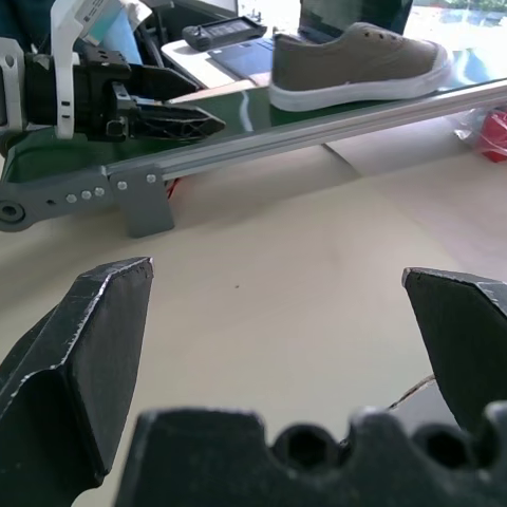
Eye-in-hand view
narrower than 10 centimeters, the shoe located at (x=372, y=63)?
yes

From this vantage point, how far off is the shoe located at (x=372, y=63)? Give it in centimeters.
roughly 33.8 centimeters

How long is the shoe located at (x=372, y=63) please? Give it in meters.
roughly 0.155 meters

